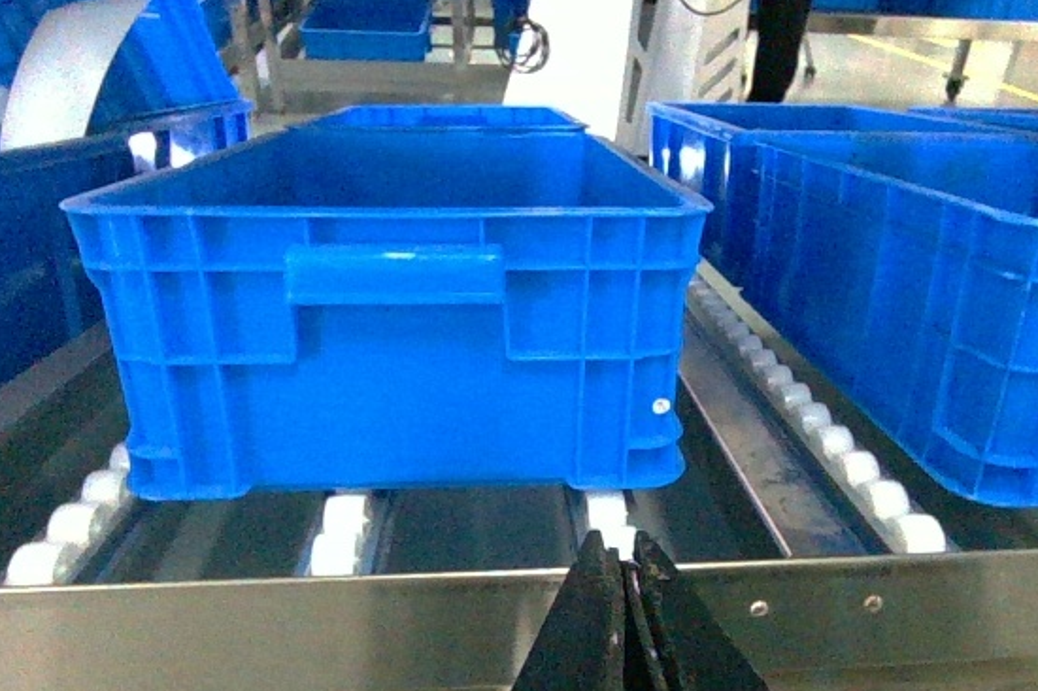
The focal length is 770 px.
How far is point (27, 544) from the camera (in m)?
0.39
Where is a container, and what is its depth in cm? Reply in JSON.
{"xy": [399, 314], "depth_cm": 38.0}
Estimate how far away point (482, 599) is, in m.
0.34
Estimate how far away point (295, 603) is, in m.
0.34
